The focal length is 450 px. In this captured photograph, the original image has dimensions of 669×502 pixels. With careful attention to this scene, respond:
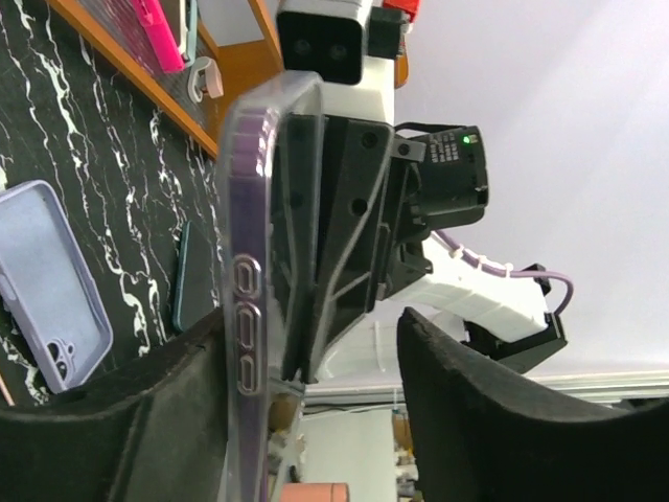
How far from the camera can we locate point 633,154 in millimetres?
741

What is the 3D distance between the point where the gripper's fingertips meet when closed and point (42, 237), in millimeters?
278

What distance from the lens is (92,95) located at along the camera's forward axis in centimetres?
41.2

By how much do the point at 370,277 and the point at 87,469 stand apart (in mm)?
192

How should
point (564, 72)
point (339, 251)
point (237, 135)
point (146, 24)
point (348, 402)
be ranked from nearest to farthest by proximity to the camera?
1. point (237, 135)
2. point (339, 251)
3. point (146, 24)
4. point (564, 72)
5. point (348, 402)

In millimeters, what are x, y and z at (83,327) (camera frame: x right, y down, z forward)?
(-205, 63, 361)

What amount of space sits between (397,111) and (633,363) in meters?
0.662

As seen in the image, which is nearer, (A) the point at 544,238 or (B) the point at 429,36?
(B) the point at 429,36

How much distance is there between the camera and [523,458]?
0.056m

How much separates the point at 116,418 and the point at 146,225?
1.523ft

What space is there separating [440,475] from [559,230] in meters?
0.802

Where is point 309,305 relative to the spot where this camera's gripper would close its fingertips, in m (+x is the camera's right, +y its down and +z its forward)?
(-0.005, 0.004, 0.038)

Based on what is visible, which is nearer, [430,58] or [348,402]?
[430,58]

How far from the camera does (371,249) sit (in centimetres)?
23.3

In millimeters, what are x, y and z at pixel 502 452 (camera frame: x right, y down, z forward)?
(23, 28, 62)

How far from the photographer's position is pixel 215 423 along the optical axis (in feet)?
0.361

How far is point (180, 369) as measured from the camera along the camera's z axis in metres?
0.086

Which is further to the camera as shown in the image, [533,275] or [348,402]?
[348,402]

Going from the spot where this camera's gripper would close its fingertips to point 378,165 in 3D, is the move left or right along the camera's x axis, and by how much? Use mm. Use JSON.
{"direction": "right", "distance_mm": 26}

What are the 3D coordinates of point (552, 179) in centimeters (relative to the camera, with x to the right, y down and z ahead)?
(36.8, -12.1, 77.0)

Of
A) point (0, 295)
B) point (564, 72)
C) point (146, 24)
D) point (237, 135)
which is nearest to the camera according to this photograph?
point (237, 135)

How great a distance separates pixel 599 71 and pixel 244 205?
0.795 meters

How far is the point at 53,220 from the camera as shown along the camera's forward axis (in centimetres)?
34.1

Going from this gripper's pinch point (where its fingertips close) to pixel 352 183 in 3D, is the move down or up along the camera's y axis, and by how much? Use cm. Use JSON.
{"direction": "up", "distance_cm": 5.0}

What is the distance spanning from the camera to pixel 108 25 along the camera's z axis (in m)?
0.435

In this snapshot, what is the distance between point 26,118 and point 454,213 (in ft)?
1.061

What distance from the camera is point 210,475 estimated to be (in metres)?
0.107
